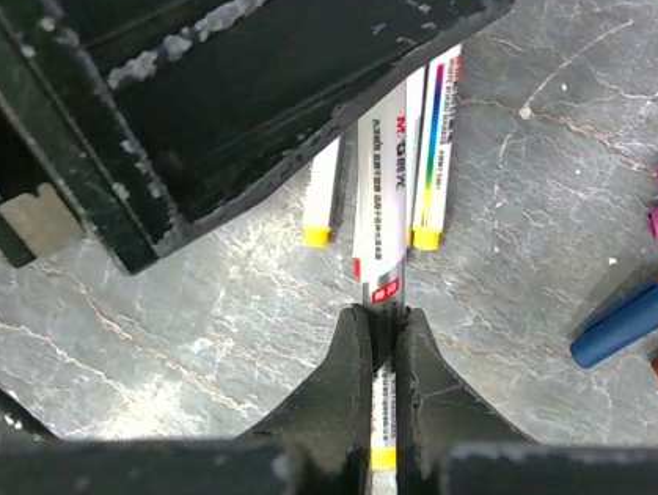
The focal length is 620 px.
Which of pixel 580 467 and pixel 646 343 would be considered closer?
pixel 580 467

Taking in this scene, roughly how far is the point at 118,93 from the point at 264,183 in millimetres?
23

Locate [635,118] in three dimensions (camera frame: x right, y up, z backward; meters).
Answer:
(0.103, 0.043, -0.197)

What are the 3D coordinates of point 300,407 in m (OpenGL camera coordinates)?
(-0.004, -0.023, -0.088)

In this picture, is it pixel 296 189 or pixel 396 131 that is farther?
pixel 296 189

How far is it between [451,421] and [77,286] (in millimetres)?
227

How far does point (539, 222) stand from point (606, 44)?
0.207ft

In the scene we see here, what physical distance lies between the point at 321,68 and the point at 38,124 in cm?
4.4

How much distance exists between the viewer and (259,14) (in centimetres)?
9.2

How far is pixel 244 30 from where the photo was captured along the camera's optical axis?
3.61 inches

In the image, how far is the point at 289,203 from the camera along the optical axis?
238 millimetres

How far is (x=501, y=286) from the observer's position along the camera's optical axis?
21.9 cm

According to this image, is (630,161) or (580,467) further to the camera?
(630,161)

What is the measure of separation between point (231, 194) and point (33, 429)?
25.0 cm

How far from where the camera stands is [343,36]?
100mm

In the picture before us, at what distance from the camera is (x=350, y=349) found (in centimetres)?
11.3

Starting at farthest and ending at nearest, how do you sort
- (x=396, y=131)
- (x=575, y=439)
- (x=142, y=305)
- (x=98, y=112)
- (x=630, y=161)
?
1. (x=142, y=305)
2. (x=575, y=439)
3. (x=630, y=161)
4. (x=396, y=131)
5. (x=98, y=112)

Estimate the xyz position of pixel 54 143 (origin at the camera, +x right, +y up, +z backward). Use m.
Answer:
(-0.031, 0.012, -0.073)

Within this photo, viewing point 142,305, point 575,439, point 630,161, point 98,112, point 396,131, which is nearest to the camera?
point 98,112

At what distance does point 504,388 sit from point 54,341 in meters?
0.194

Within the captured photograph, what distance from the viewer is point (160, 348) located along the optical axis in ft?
0.869

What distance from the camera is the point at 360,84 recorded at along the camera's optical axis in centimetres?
10.3

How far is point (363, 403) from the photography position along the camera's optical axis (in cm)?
9.1
